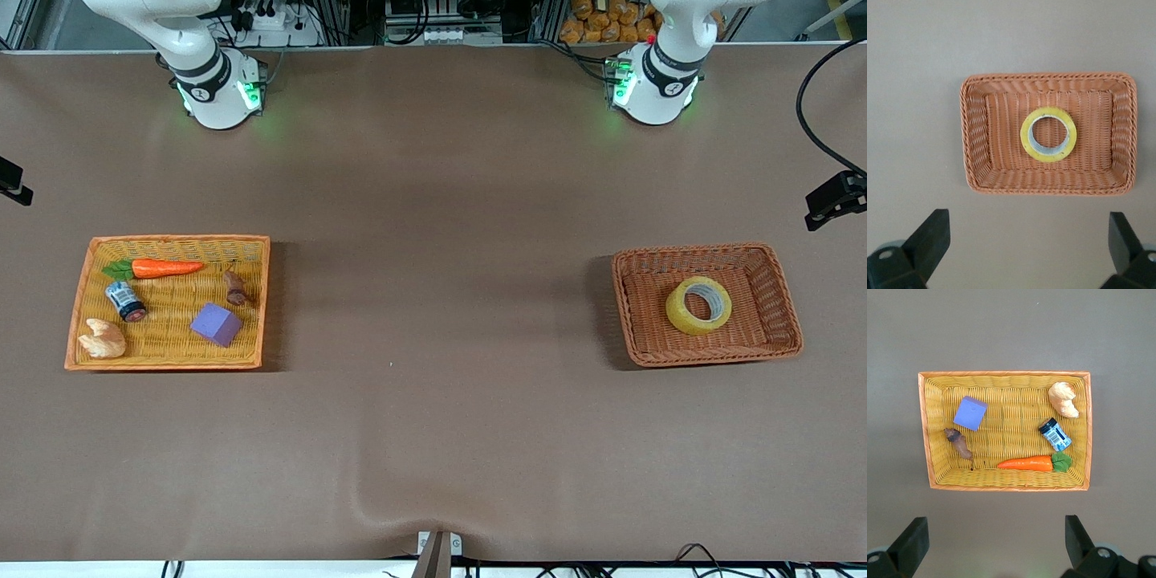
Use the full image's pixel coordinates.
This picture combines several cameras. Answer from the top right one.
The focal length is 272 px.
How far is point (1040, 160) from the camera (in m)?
0.57
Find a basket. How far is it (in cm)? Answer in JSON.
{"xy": [1048, 79], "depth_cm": 53.0}
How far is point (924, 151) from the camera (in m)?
0.62
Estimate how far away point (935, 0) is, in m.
0.57
